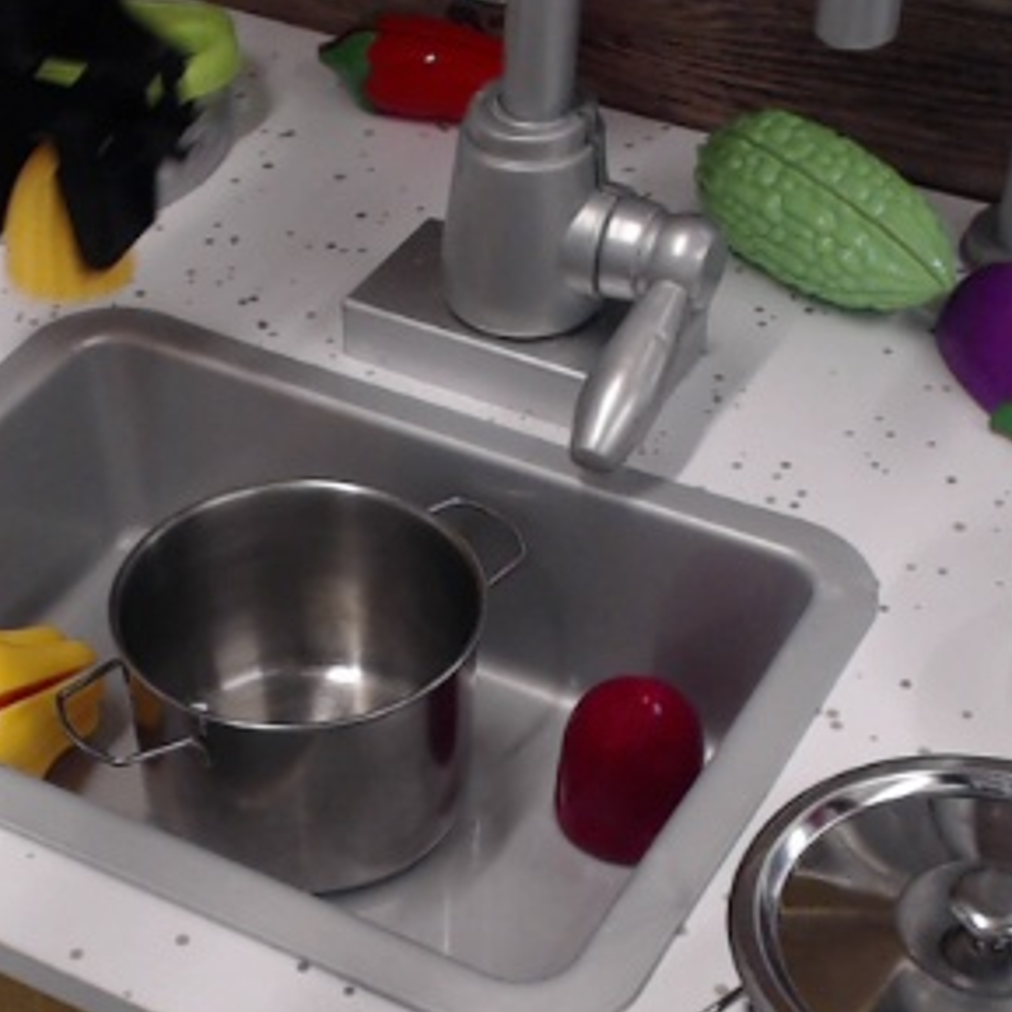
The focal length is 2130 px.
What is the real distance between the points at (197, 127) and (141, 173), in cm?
3.7
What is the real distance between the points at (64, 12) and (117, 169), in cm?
3.9
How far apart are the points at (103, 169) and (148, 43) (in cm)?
3.4
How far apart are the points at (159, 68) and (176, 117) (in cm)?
1.6
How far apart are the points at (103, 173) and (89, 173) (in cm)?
0.4
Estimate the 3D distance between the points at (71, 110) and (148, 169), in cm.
3.7
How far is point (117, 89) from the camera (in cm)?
52.5
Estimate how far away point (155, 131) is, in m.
0.527
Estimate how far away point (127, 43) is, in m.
0.518
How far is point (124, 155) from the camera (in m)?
0.538
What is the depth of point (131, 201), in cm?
56.4
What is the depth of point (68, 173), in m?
0.540
